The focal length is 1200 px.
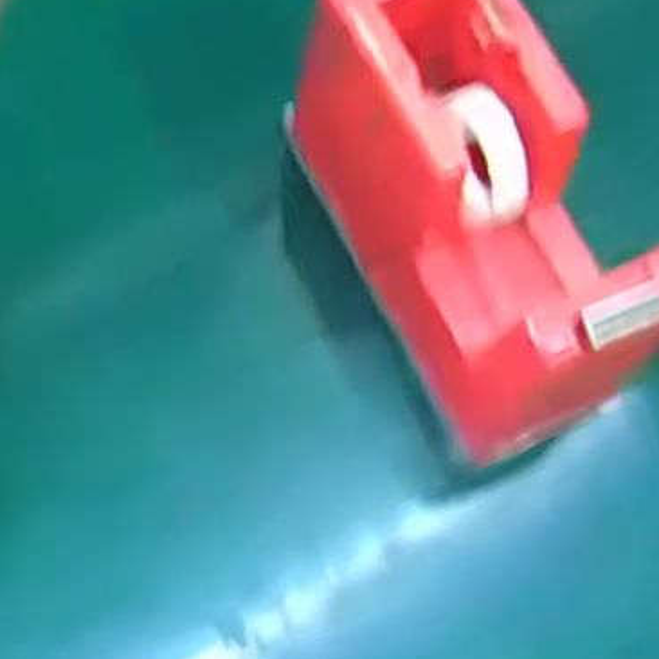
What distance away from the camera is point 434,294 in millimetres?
357

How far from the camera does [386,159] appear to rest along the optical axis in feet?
1.138

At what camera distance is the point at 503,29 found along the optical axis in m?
0.345

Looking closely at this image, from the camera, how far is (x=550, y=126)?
1.126 ft

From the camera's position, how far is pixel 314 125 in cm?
38.2

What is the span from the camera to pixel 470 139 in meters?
0.334

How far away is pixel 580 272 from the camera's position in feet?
1.165

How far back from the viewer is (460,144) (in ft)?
1.098
